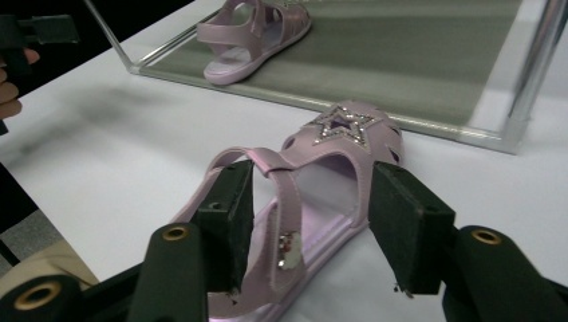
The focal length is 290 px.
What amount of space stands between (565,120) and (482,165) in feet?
0.215

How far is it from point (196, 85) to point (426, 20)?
0.911 feet

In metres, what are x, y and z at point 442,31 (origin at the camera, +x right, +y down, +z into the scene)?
(0.166, -0.136, 0.300)

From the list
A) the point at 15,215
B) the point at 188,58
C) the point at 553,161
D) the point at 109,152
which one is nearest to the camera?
the point at 553,161

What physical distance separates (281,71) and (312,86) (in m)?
0.054

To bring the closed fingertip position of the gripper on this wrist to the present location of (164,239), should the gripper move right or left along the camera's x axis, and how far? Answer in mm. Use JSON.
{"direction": "left", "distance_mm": 36}

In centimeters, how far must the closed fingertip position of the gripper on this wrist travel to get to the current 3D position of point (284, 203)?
1.3

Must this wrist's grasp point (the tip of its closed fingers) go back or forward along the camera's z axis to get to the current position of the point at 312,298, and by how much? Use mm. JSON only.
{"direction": "forward", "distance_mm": 44}

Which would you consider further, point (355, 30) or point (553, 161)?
point (355, 30)

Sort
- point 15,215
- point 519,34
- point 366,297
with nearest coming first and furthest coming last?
1. point 366,297
2. point 519,34
3. point 15,215

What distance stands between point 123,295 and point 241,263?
3.0 centimetres

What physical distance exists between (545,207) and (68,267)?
418 mm

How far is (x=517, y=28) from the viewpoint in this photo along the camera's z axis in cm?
27.0

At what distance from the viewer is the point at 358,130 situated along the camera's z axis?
175 mm

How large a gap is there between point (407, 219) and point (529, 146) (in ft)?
0.555

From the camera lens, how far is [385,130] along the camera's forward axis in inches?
7.18

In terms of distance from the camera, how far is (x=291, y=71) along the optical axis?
0.321m

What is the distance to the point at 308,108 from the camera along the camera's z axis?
268 mm

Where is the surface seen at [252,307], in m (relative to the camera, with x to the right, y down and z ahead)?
(-0.013, 0.061, 0.121)

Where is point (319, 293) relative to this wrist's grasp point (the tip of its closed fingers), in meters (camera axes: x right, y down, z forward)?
(0.011, 0.063, 0.045)

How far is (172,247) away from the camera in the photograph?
64mm

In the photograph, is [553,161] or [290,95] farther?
[290,95]

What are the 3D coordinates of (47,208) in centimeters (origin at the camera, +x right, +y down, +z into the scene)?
(-22.0, 4.3, 26.9)

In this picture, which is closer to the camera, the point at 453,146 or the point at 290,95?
the point at 453,146

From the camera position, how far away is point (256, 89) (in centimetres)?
30.5

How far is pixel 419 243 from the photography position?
2.76 inches

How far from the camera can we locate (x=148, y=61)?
45.2cm
